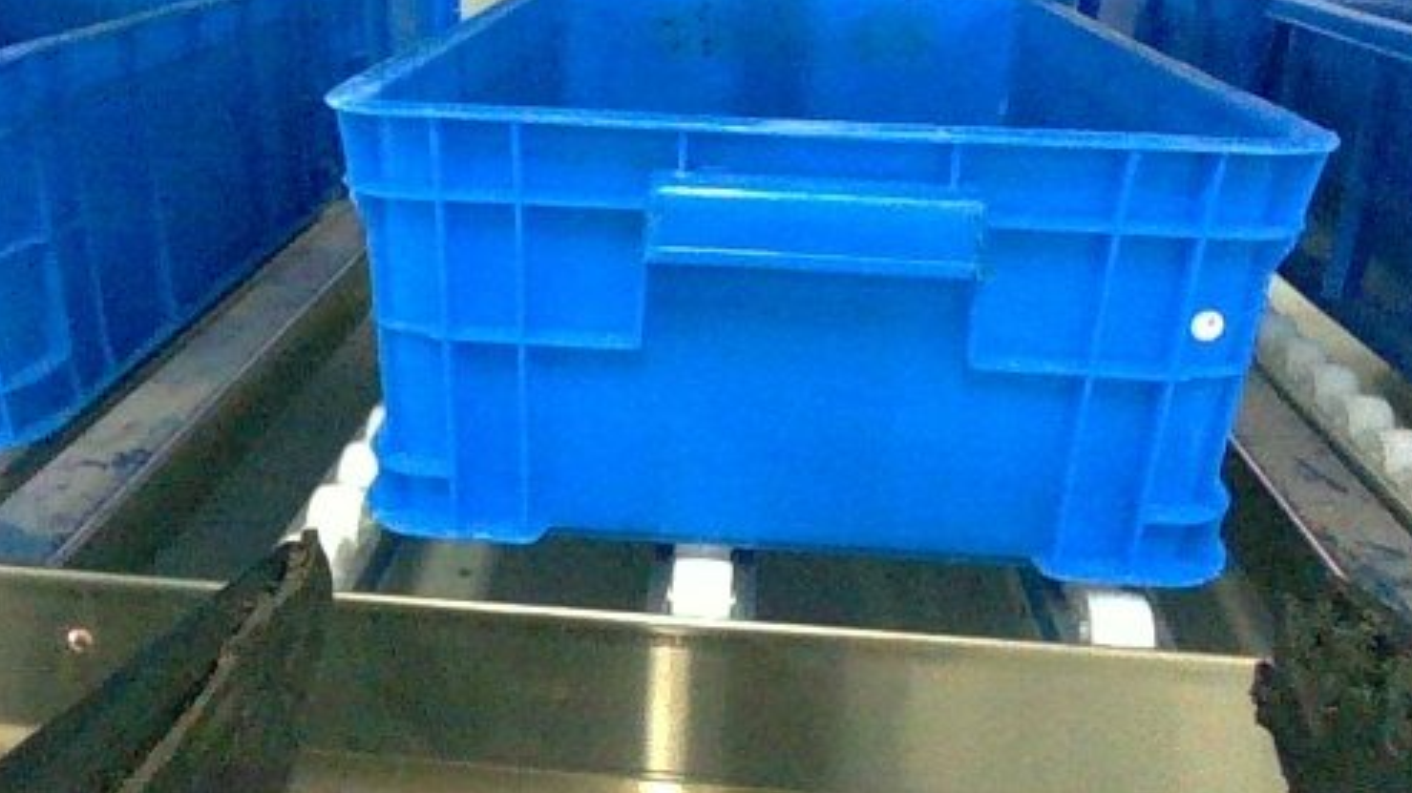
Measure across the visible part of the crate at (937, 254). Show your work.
Physical size ≈ 29.0 cm
Edge pixels: (362, 215), (1271, 277)
Size in pixels = √((1271 − 362)² + (277 − 215)²) = 911 px
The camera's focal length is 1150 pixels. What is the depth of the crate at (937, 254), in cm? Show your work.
Depth = focal length × physical size ÷ size in pixels = 1150 × 29.0 ÷ 911 = 36.6 cm
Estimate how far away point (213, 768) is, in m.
0.07
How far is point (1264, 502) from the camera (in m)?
0.43
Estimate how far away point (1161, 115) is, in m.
0.48
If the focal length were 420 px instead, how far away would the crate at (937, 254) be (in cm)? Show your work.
Depth = focal length × physical size ÷ size in pixels = 420 × 29.0 ÷ 911 = 13.4 cm
